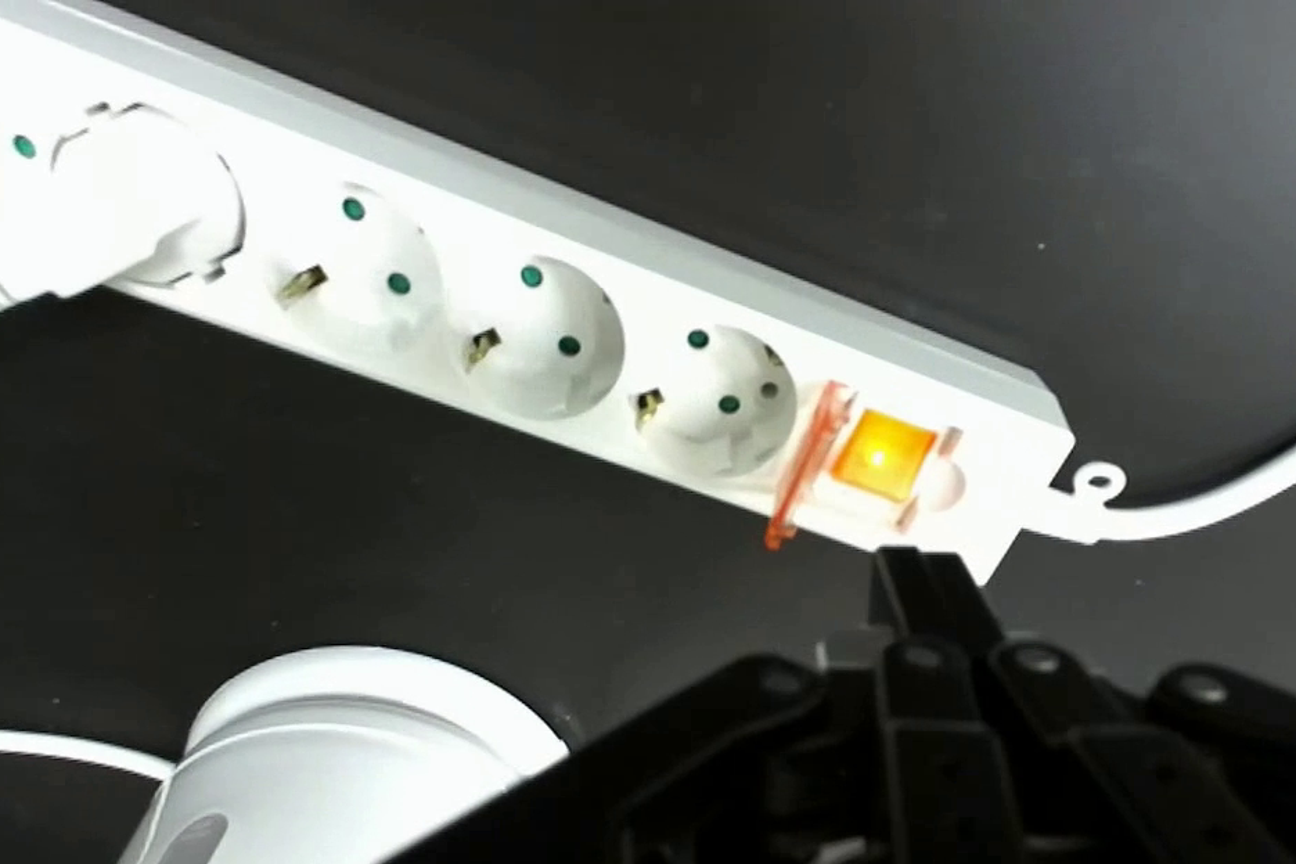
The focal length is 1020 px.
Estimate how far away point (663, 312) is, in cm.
22.9
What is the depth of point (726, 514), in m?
0.300
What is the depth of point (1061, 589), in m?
0.313
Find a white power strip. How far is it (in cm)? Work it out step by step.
Location: (424, 267)
Edges: (428, 397), (513, 168)
Span in the image = sqrt((513 - 428)^2 + (397 - 168)^2) = 244 px
Physical span: about 5.7 cm
Distance = focal length * physical span / span in the image = 1020 * 5.7 / 244 = 23.8 cm
